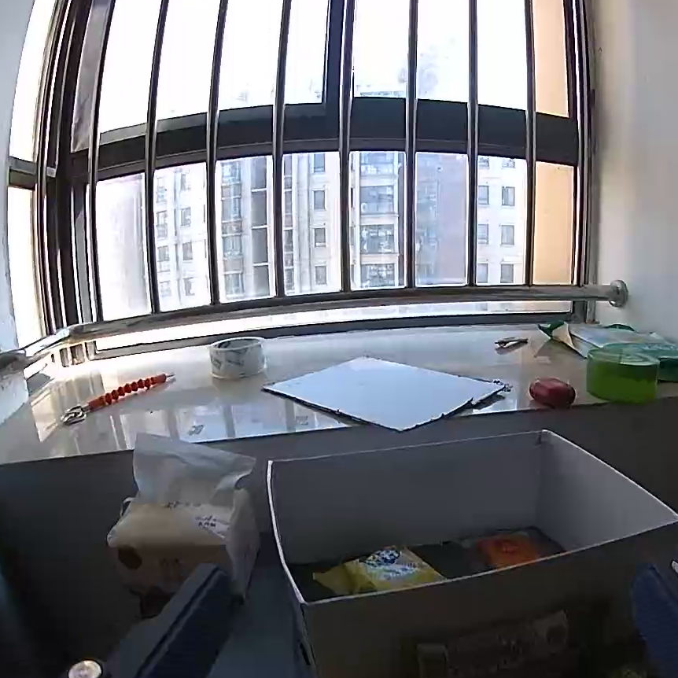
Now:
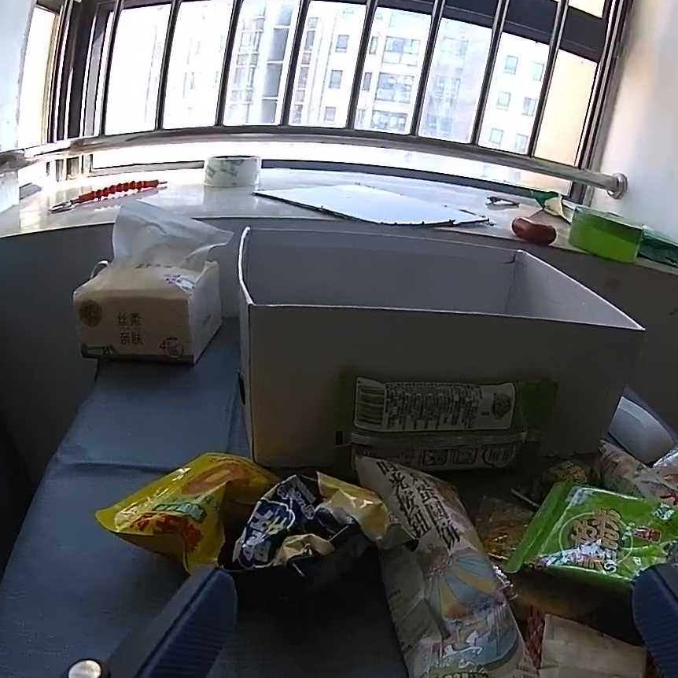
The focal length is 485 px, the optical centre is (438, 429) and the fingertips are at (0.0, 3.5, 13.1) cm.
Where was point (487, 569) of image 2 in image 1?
out of view
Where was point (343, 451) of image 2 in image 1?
out of view
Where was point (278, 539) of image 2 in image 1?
out of view
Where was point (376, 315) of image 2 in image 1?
[425, 591]
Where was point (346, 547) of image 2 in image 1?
out of view
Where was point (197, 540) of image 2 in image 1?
out of view
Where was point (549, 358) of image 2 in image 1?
[596, 575]
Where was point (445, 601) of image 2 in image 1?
out of view
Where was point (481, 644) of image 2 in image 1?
out of view
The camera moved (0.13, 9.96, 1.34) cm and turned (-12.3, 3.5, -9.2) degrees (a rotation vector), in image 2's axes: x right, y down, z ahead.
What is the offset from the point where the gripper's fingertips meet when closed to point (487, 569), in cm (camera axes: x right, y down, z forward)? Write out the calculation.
Same point in image 1: out of view, so can't triangulate
Depth by eye ≈ 21.7 cm
Right of the camera ≈ 2.3 cm
Down from the camera ≈ 6.5 cm
From the fingertips = (right, down, depth) - fingertips = (2.3, 6.5, 21.7) - (0.0, 3.5, 13.1) = (2.3, 3.0, 8.6) cm
Would the fingertips close on that exact spot? no
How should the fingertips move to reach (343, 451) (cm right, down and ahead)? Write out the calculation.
Same point in image 1: out of view, so can't triangulate
Depth by eye ≈ 31.4 cm
Right of the camera = (x - centre x) × depth / focal length = (343 - 438) × 31.4 / 485 = -6.2 cm
Down from the camera = (y - centre y) × depth / focal length = (451 - 429) × 31.4 / 485 = 1.4 cm
From the fingertips = (right, down, depth) - fingertips = (-6.2, 1.4, 31.4) - (0.0, 3.5, 13.1) = (-6.2, -2.1, 18.3) cm
Would the fingertips close on that exact spot? no
